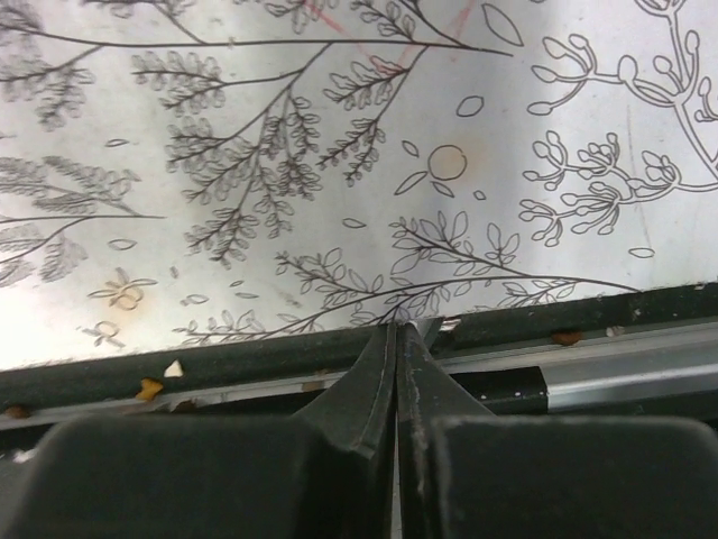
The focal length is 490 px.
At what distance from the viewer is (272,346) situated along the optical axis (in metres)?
0.17

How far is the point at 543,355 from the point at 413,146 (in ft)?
0.29

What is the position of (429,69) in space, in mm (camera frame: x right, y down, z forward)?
(15, -43, 104)

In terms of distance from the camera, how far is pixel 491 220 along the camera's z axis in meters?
0.12

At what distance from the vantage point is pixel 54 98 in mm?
114

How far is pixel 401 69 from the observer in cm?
10.5

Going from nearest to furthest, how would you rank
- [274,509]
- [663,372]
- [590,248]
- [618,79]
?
[274,509]
[618,79]
[590,248]
[663,372]

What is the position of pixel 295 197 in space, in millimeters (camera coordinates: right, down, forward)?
(-15, -18, 122)

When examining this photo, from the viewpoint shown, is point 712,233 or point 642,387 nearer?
point 712,233

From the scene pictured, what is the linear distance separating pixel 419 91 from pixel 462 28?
15mm

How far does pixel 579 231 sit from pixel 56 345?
0.503 feet

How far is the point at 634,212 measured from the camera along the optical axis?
0.12m

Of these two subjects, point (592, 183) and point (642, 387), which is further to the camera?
point (642, 387)

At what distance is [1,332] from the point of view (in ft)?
0.49

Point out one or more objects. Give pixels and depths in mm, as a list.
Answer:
- black rail (650,337): 156 mm

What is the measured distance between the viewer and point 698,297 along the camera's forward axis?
0.15 metres

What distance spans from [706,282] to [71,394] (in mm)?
213

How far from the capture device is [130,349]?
15.1 centimetres
